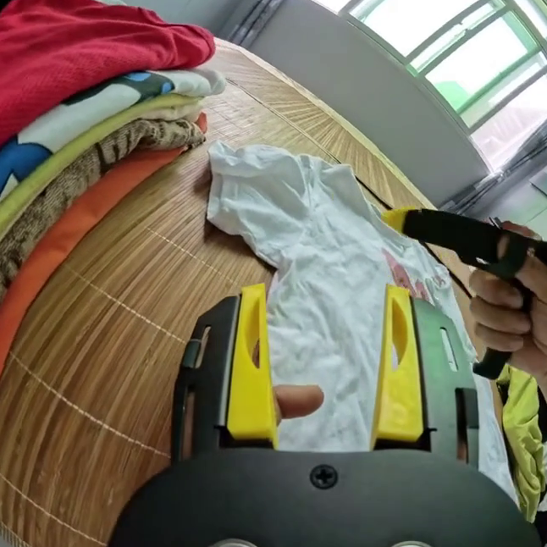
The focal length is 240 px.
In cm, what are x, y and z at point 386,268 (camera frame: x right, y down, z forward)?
(22.5, -1.2, 44.3)

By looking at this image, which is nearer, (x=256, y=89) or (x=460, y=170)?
(x=256, y=89)

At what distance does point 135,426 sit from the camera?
128mm

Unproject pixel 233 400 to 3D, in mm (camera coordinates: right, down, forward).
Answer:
(-14, 40, 69)

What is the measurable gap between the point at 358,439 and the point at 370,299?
0.726ft

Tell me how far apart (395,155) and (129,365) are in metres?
2.728

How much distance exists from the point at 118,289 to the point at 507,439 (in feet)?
2.995

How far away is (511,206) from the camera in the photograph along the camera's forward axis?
1696mm

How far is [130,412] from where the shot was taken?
13.2 centimetres

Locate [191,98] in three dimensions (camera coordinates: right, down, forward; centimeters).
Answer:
(-10.0, -19.3, 22.3)

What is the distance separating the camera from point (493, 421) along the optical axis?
35.4 cm

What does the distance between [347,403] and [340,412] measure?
0.050 ft

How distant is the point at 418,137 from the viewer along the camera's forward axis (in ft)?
6.302

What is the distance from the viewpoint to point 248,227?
278 millimetres

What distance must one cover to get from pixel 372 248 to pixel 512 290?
1.143ft

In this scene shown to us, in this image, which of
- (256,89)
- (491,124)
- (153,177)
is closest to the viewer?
(153,177)

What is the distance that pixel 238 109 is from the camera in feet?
1.720

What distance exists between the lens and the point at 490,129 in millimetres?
1614

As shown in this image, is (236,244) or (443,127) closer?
(236,244)

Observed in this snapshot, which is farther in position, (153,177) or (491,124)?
(491,124)

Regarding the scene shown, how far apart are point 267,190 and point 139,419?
0.314m

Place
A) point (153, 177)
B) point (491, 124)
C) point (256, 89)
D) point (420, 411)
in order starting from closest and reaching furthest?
point (420, 411) → point (153, 177) → point (256, 89) → point (491, 124)

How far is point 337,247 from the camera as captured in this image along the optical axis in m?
0.396
